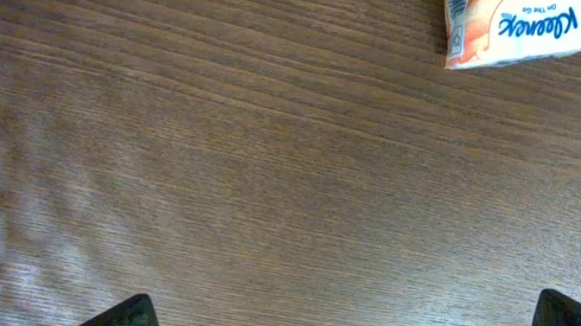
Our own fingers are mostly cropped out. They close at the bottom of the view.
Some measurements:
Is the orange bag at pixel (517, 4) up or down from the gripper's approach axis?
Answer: Move up.
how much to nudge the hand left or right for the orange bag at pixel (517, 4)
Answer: 6.3 cm right or so.
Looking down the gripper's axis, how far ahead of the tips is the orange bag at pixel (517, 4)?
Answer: Estimated 8.3 cm.
